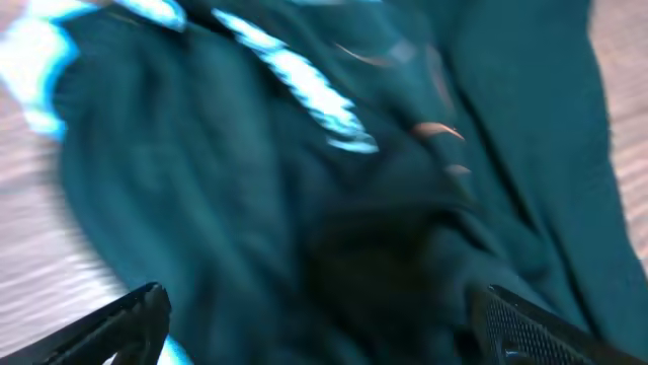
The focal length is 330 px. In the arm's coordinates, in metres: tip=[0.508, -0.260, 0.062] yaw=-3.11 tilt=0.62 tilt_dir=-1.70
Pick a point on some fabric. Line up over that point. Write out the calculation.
Fabric: at (331, 170)
Going straight down, the gripper lands at: (307, 281)
Gap right in the picture: about 0.011 m
Gap up in the picture: about 0.051 m
Picture right, in the arm's axes = (cos(yaw), sin(yaw)) = (cos(-3.11), sin(-3.11)) = (-1.000, -0.032)
Picture up, in the arm's axes = (-sin(yaw), cos(yaw)) = (0.032, -1.000)
Move = gap right * picture right + gap up * picture up = 0.011 * (-1.000, -0.032) + 0.051 * (0.032, -1.000) = (-0.009, -0.051) m
Goal = tip + move = (0.508, -0.260) + (-0.009, -0.051) = (0.499, -0.311) m
Length of the move = sqrt((-0.009)^2 + (-0.051)^2) = 0.052 m
Lined up already (within 0.02 m)? 0.052 >= 0.02, so no
